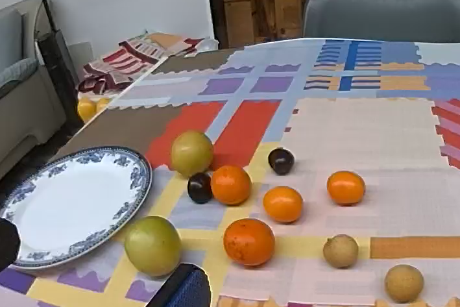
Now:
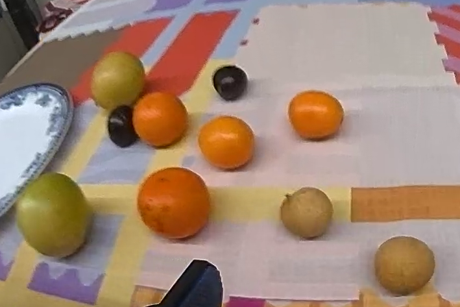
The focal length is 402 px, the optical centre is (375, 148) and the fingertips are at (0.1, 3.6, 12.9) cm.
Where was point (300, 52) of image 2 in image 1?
[331, 139]
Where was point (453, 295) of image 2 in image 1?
[436, 304]
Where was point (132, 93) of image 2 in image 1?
[204, 164]
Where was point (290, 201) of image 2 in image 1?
[330, 242]
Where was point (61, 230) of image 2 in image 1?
[164, 257]
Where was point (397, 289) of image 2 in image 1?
[399, 299]
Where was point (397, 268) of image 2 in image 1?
[399, 285]
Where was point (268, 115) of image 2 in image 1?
[311, 187]
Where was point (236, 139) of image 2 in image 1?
[291, 202]
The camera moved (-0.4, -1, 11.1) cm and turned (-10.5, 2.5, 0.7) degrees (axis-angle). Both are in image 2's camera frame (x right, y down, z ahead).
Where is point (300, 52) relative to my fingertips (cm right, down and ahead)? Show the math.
Same point in image 1: (331, 139)
Lens distortion: too large to triangulate
Depth by eye ≈ 34.8 cm
Right of the camera ≈ -6.7 cm
Down from the camera ≈ -8.6 cm
Offset = (right, down, depth) − fingertips = (-6.7, -8.6, 34.8) − (0.1, 3.6, 12.9) = (-6.8, -12.2, 21.9) cm
Would the fingertips close on that exact spot? no
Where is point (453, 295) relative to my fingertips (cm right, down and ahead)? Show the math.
Same point in image 1: (436, 304)
Lens distortion: noticeable, but triangulation still works here
Without the rotation = (436, 304) rotated by (10.5, -2.5, -0.7) degrees = (417, 223)
Shift in y = 223 − 295 = -72 px
Pixels from centre = 223 − 148 = 75 px
Depth = (focal length × move down − pixels from centre × move ahead) ÷ shift = (402 × (-1) − 75 × 11.1) ÷ (-72) = (-402 − 832.5) ÷ (-72) = -1234.5 ÷ (-72) = 17.1 cm
Right of the camera ≈ 3.6 cm
Down from the camera ≈ 6.7 cm
Offset = (right, down, depth) − fingertips = (3.6, 6.7, 17.1) − (0.1, 3.6, 12.9) = (3.5, 3.1, 4.2) cm
Would the fingertips close on that exact spot? no
